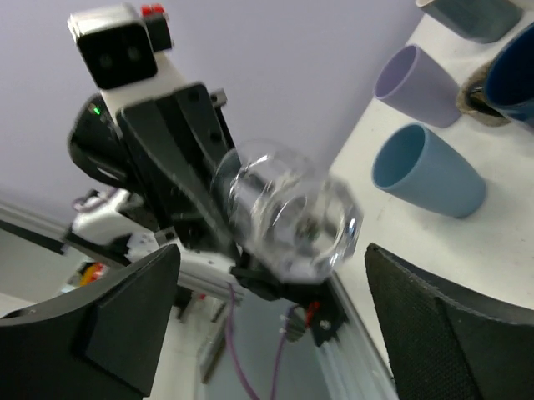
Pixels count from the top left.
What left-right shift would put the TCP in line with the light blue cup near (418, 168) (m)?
0.138 m to the right.
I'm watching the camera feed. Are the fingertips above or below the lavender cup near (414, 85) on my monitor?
In the 2D image, the fingertips are below the lavender cup near (414, 85).
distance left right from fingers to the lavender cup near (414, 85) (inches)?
From here, 6.8 in to the right.
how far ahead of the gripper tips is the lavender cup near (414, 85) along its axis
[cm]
Approximately 28.8 cm.
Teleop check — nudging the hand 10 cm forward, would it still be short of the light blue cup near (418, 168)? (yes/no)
Yes
